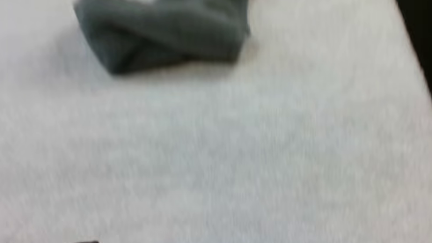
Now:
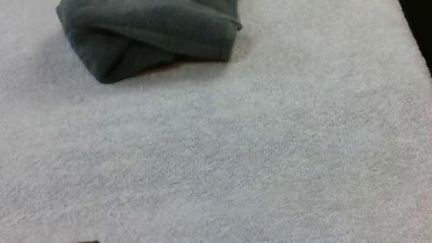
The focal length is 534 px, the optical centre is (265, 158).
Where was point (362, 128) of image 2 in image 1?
[359, 134]
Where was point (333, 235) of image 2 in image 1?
[326, 231]
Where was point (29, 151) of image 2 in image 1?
[40, 136]
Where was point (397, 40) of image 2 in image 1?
[397, 55]
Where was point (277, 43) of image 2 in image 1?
[283, 50]
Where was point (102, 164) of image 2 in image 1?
[110, 152]
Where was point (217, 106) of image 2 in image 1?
[223, 105]
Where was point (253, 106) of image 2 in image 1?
[258, 108]
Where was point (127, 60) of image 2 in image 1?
[139, 56]
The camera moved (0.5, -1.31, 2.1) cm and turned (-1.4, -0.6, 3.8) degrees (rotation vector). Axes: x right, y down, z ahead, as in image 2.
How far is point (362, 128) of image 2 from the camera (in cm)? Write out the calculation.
Same point in image 1: (359, 134)
Lens distortion: small
Corrected for the turn = (359, 134) rotated by (1.4, 0.6, -3.8) degrees = (363, 114)
Shift in y = 114 − 128 = -14 px
Pixels from centre = 114 − 158 = -44 px
Depth = (focal length × move down − pixels from centre × move ahead) ÷ shift = (534 × (-1.31) − (-44) × 2.1) ÷ (-14) = (-699.54 − (-92.4)) ÷ (-14) = -607.14 ÷ (-14) = 43.4 cm
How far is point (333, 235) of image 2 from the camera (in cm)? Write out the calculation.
Same point in image 1: (326, 231)
Lens distortion: small
Corrected for the turn = (326, 231) rotated by (1.4, 0.6, -3.8) degrees = (336, 213)
Shift in y = 213 − 235 = -22 px
Pixels from centre = 213 − 158 = 55 px
Depth = (focal length × move down − pixels from centre × move ahead) ÷ shift = (534 × (-1.31) − 55 × 2.1) ÷ (-22) = (-699.54 − 115.5) ÷ (-22) = -815.04 ÷ (-22) = 37.0 cm
